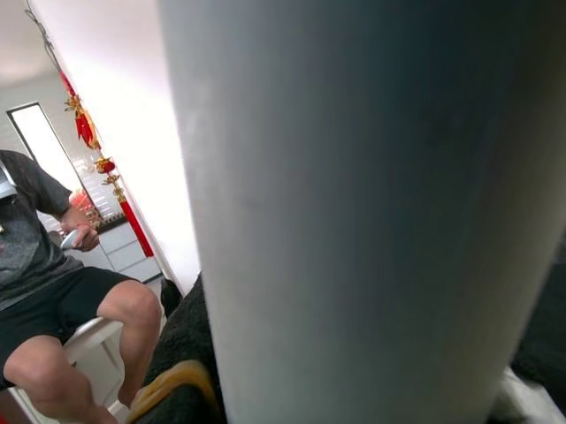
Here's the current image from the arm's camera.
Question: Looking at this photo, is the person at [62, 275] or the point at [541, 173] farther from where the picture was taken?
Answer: The person at [62, 275].

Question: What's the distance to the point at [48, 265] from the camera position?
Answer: Approx. 1055 millimetres.

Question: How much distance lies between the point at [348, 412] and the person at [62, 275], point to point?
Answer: Approx. 1212 millimetres.

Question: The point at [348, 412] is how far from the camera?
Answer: Approx. 60 millimetres.

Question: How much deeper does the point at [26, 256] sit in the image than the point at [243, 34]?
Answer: Approx. 979 millimetres.

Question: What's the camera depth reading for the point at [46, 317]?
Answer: Approx. 978 millimetres.

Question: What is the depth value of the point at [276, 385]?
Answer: Approx. 61 millimetres.

